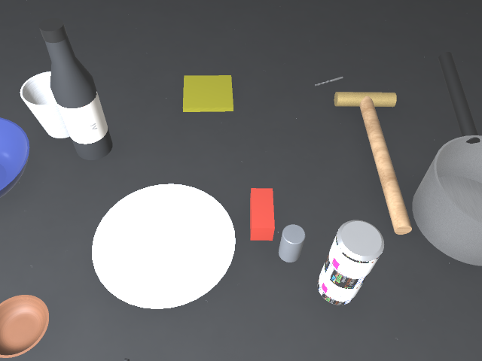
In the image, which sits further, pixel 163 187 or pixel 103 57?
pixel 103 57

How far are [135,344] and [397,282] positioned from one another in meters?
0.358

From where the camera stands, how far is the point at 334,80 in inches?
33.43

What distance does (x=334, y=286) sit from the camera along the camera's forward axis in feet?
1.733

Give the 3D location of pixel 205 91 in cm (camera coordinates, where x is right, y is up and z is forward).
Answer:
(-6.6, 16.9, 80.5)

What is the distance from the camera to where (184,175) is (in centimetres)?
69.2

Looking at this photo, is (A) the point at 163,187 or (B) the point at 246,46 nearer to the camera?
(A) the point at 163,187

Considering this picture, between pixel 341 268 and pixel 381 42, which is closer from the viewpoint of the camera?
pixel 341 268

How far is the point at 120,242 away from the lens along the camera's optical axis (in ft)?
1.984

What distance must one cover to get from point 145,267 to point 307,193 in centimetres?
27.3

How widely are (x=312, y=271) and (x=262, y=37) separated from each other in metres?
0.559

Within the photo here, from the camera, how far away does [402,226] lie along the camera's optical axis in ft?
2.028

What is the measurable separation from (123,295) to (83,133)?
0.866ft

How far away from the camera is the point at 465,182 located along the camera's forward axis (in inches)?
27.46

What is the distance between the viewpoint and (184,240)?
61.4 centimetres

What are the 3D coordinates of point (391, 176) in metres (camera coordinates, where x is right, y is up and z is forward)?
(0.237, 0.007, 0.672)

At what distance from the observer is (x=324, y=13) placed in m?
1.002
